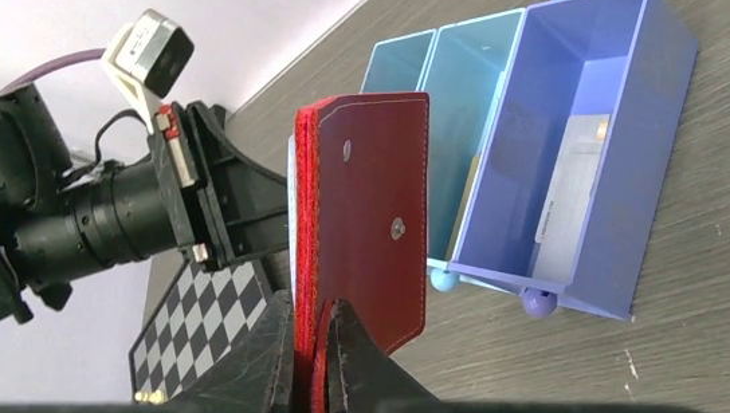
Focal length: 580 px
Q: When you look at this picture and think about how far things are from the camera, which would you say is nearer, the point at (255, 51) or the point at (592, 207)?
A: The nearer one is the point at (592, 207).
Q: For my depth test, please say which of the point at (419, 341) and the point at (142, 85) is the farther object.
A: The point at (419, 341) is further.
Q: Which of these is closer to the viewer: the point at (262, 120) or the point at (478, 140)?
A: The point at (478, 140) is nearer the lens.
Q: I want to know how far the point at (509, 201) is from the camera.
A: That's 0.364 m.
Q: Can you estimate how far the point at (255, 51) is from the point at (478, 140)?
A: About 0.416 m, straight-line.
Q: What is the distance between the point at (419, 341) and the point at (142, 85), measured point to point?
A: Approximately 0.265 m.
